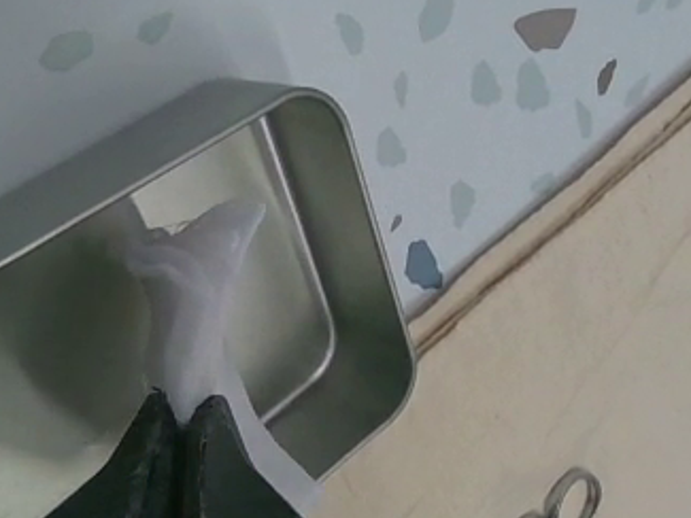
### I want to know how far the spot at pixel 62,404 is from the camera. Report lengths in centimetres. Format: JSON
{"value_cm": 17.3}

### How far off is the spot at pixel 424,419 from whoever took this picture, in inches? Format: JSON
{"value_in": 9.7}

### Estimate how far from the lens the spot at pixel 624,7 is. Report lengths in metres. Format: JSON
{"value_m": 0.273}

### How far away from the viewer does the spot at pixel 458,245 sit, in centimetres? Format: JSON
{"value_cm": 24.8}

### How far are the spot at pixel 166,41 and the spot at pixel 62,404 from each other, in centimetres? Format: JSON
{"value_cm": 8.1}

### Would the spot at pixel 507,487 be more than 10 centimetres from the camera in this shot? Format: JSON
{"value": true}

